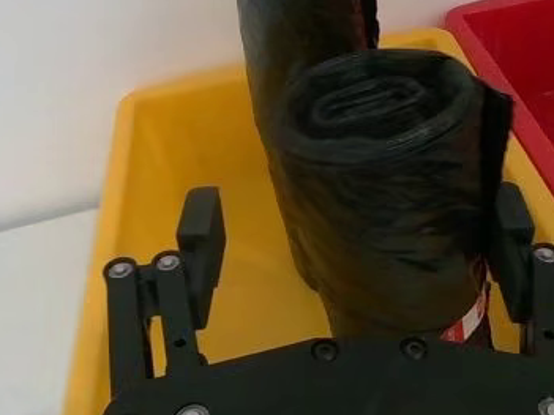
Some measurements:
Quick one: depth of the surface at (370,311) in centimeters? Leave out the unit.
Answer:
16.1
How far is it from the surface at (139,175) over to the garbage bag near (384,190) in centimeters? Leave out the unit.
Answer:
20.9
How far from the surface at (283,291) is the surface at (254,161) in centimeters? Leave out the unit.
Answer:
8.8
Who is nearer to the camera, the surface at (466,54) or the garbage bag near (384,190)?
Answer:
garbage bag near (384,190)
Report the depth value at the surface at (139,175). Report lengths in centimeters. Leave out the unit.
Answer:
32.1
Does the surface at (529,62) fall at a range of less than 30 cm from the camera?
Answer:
no
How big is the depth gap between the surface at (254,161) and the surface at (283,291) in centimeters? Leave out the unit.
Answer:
5.1
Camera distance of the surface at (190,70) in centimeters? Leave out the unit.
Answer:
35.7
